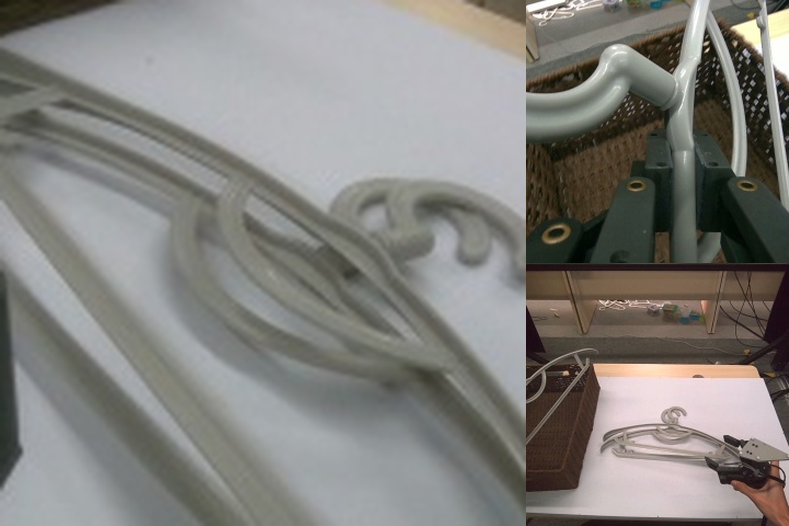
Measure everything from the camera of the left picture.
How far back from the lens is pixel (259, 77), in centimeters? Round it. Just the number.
43

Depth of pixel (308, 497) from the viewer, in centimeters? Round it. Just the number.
23

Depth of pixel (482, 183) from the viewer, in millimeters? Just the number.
371

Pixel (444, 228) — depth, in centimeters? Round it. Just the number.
34

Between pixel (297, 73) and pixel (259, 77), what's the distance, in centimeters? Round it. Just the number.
2

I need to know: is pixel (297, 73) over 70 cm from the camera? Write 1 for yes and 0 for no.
0

